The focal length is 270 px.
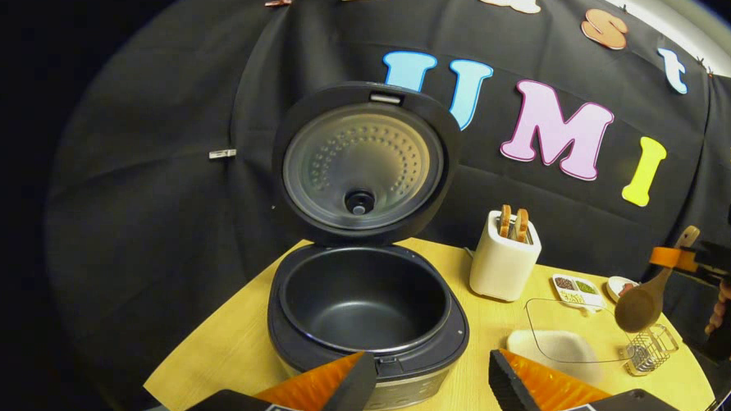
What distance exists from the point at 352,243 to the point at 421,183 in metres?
0.141

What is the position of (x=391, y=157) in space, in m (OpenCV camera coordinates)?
(0.031, -0.069, 0.327)

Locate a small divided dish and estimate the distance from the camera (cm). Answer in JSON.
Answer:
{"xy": [577, 289], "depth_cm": 49.1}

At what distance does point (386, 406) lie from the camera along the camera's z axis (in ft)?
0.730

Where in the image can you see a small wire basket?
(649, 349)

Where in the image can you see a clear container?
(560, 342)

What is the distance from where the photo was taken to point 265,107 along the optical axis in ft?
2.636

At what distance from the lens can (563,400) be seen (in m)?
0.051

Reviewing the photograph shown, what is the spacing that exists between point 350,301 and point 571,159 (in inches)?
29.35

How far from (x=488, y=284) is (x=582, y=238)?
18.60 inches

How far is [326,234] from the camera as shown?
376 mm

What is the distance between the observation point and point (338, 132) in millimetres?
294

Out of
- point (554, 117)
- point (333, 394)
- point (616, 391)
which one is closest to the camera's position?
point (333, 394)

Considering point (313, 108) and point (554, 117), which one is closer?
point (313, 108)

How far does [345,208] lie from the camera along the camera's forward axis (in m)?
0.372

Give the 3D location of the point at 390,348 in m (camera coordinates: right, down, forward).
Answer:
(0.016, 0.150, 0.211)

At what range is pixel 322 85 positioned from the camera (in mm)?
752

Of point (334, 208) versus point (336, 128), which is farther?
point (334, 208)

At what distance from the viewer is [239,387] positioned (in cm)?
25.6

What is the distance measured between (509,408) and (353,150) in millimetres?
315
